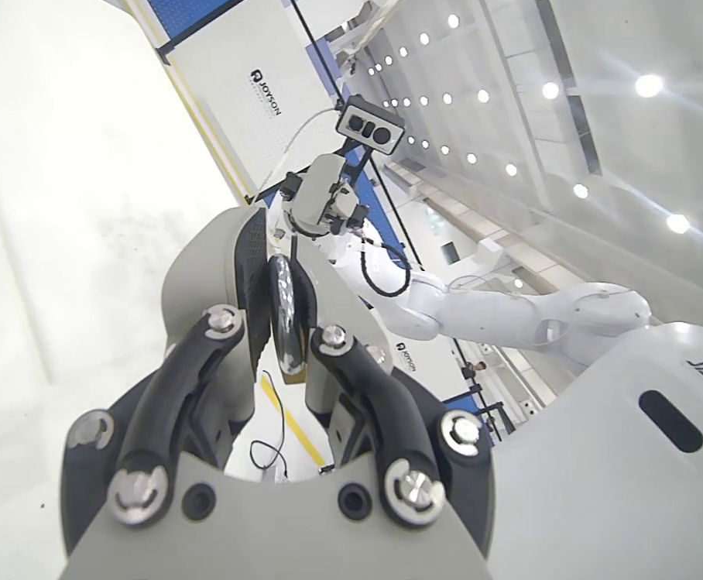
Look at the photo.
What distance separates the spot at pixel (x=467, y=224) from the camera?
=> 261.8 in.
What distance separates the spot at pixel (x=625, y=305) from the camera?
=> 21.2 in.
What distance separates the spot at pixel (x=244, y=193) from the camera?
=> 130.4 in.
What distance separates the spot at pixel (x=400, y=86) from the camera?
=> 255.8 in.
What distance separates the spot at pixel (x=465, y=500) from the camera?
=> 2.9 in.
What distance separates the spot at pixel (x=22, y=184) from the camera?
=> 8.8 in.
